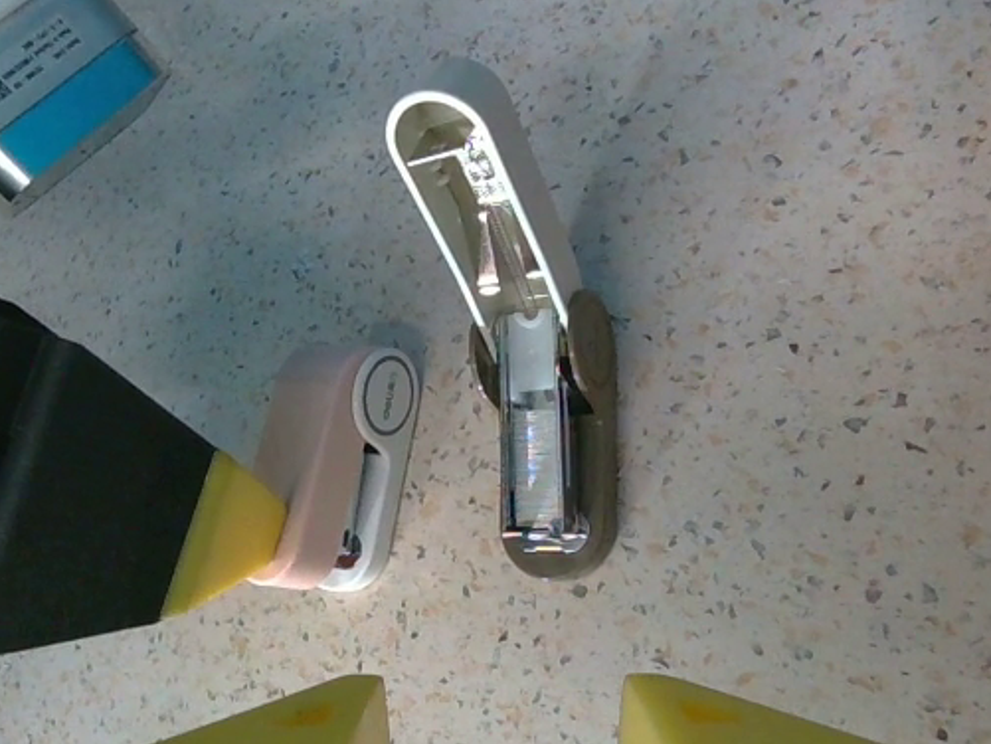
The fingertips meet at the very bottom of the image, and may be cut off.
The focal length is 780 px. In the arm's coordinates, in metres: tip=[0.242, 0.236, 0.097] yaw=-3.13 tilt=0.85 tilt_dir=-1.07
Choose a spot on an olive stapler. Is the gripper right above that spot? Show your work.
Olive stapler: pixel (539, 442)
Going straight down, the gripper lands at: (694, 679)
Gap right in the image ~ -0.026 m
Gap up in the image ~ 0.052 m
Image right, in the arm's axes = (cos(yaw), sin(yaw)) = (cos(-3.13), sin(-3.13)) = (-1.000, -0.012)
Image up, in the arm's axes = (-sin(yaw), cos(yaw)) = (0.012, -1.000)
Move = gap right * image right + gap up * image up = -0.026 * (-1.000, -0.012) + 0.052 * (0.012, -1.000) = (0.027, -0.052) m
Goal = tip + move = (0.242, 0.236) + (0.027, -0.052) = (0.269, 0.184) m
Distance to move = sqrt(0.027**2 + (-0.052)**2) = 0.059 m
Lined up (within 0.02 m)? 0.059 >= 0.02, so no
